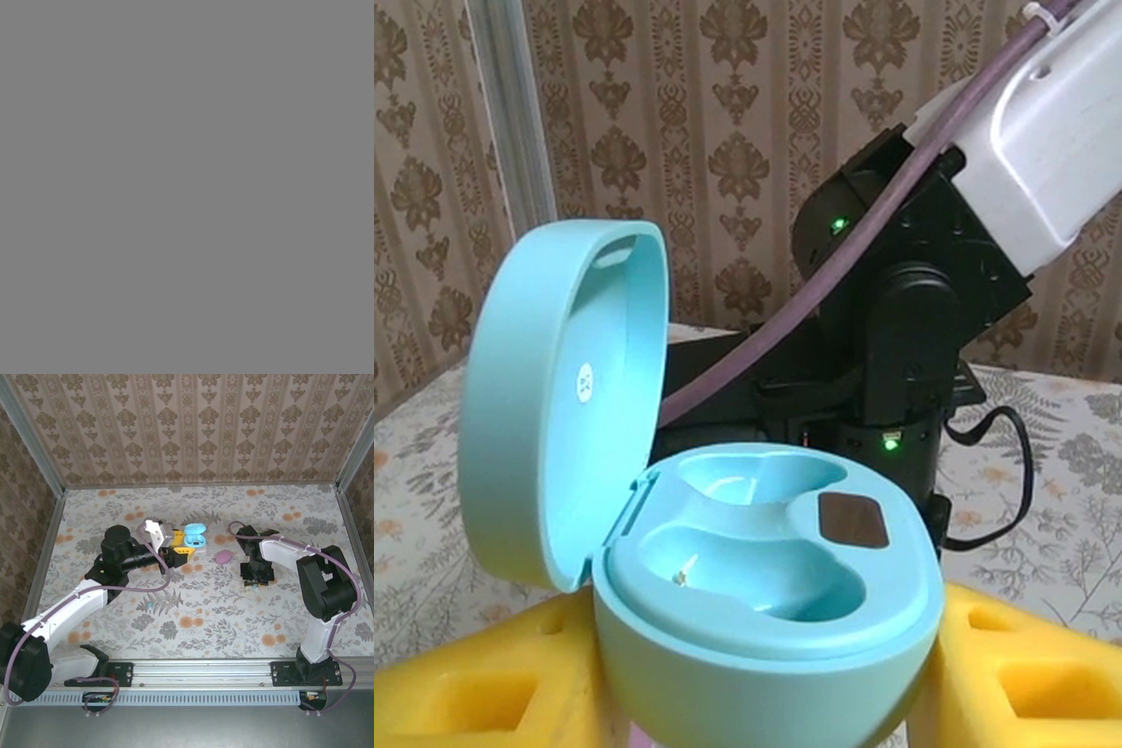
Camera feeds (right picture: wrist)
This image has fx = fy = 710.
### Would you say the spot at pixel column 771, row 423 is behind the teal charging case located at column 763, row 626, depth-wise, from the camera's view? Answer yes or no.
Yes.

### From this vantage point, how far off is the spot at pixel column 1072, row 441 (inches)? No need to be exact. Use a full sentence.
Seen from the camera, the spot at pixel column 1072, row 441 lies at a depth of 23 in.

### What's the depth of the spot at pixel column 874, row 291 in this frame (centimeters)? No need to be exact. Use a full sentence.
From the lens, the spot at pixel column 874, row 291 is about 23 cm away.

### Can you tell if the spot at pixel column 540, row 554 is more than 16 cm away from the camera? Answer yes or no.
No.

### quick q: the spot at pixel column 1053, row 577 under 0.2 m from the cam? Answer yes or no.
No.

